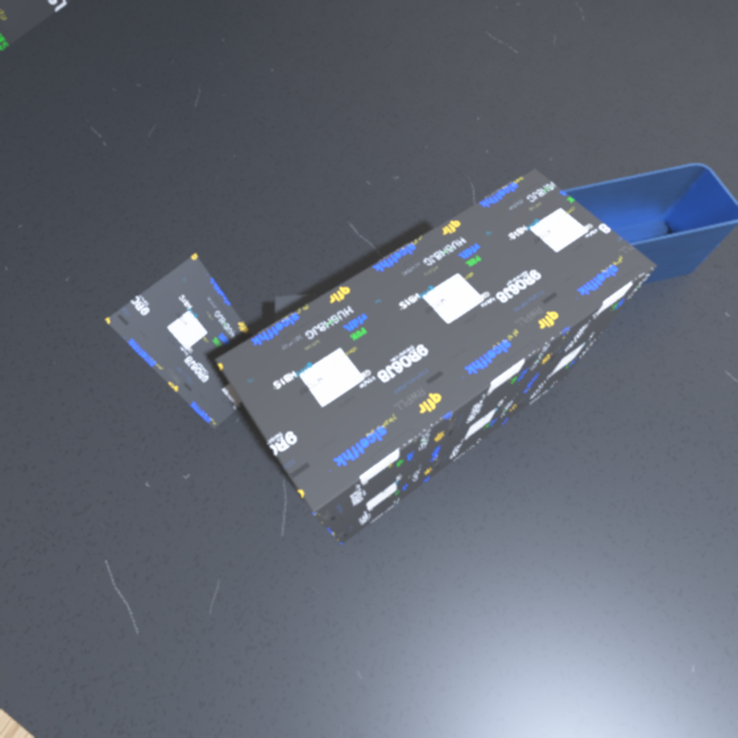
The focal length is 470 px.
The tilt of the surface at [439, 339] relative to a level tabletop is 0°.
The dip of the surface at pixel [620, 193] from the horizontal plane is 90°.
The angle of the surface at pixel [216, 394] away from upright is 20°.
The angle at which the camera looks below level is 64°.
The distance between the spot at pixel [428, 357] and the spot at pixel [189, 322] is 186mm.
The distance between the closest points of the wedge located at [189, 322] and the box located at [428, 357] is 46mm.
